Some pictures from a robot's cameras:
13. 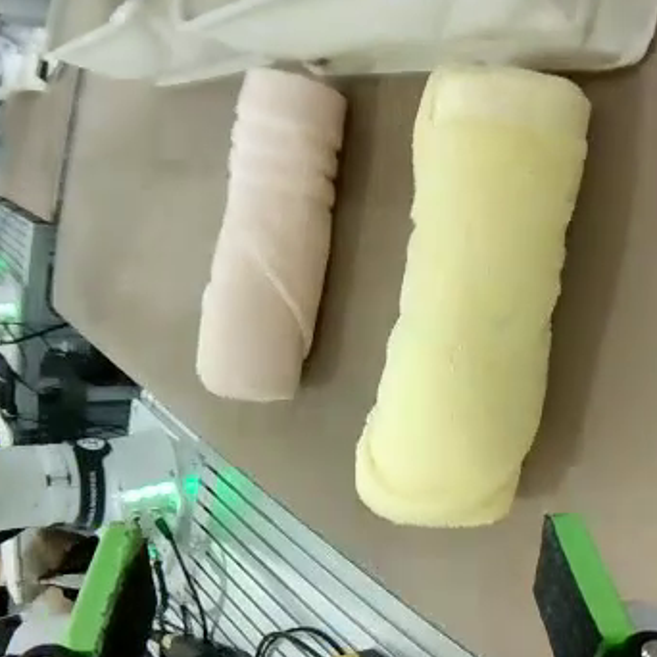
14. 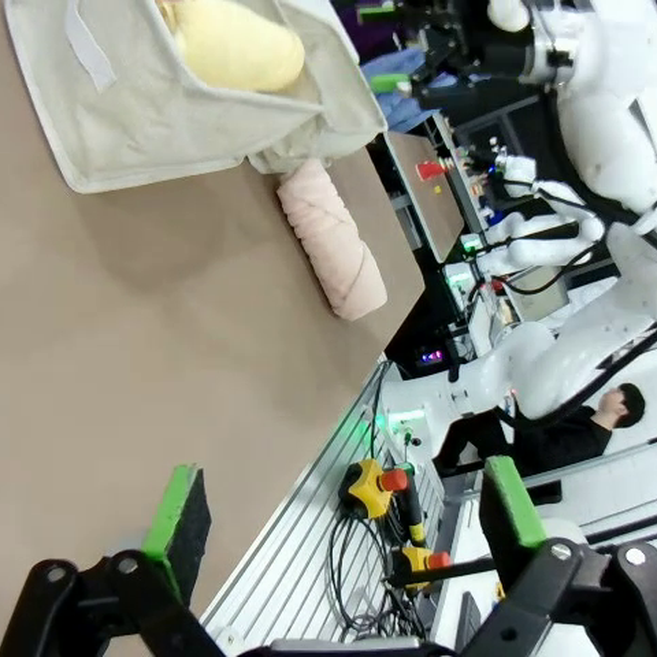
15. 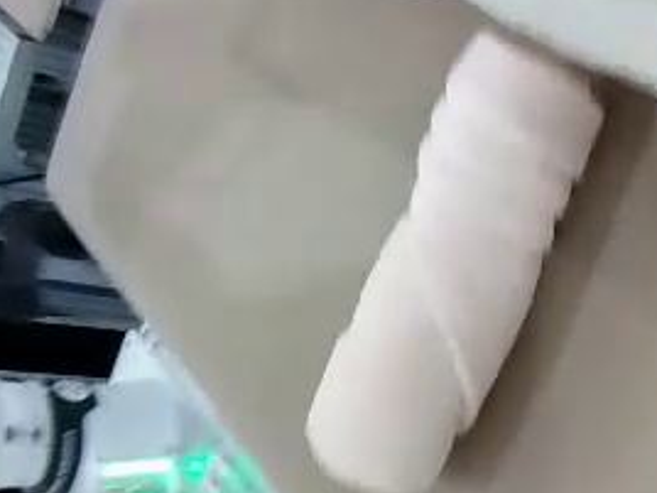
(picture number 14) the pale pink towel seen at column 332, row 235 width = 7.5cm.
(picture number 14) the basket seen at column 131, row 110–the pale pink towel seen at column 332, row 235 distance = 35.2cm.
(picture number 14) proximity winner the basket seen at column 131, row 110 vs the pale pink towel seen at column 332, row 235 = The basket.
